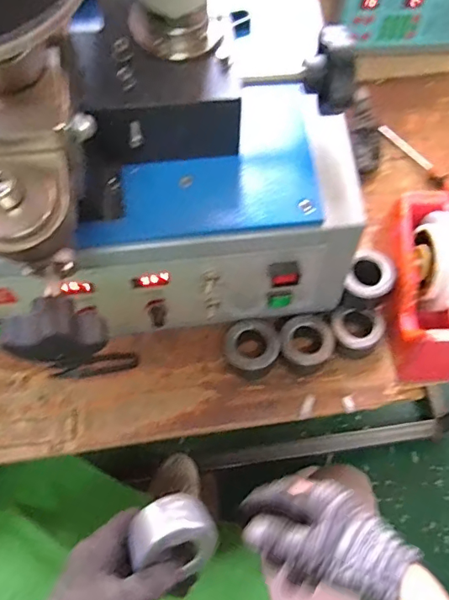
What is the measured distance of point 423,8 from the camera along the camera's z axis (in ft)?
2.372

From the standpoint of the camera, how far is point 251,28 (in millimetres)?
481

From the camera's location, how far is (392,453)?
1101 millimetres

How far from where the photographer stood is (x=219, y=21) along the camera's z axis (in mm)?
392

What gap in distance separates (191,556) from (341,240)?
0.301 metres

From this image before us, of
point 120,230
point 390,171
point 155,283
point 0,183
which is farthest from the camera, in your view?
point 390,171

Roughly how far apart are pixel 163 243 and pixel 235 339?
0.158 m

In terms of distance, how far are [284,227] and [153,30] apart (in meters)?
0.178

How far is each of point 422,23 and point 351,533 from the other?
74.1cm

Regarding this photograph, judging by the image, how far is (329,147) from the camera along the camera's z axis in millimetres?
450

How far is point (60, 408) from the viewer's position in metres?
0.531

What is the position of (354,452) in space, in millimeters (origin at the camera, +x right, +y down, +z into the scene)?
(320, 375, 1113)

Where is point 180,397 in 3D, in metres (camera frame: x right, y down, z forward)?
(-0.049, 0.111, 0.528)

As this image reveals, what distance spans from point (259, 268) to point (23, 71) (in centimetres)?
24.2

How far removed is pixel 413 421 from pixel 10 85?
1.090m

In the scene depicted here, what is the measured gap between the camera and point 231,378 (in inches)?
21.28

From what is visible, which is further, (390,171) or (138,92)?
(390,171)

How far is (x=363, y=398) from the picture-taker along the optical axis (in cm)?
53.0

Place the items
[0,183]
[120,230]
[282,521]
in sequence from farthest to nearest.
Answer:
[120,230]
[282,521]
[0,183]

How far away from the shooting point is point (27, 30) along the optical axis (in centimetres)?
23.6

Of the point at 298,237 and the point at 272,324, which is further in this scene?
the point at 272,324

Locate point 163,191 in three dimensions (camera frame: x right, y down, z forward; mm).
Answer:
(-52, -92, 428)

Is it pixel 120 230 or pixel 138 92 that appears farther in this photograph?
pixel 120 230
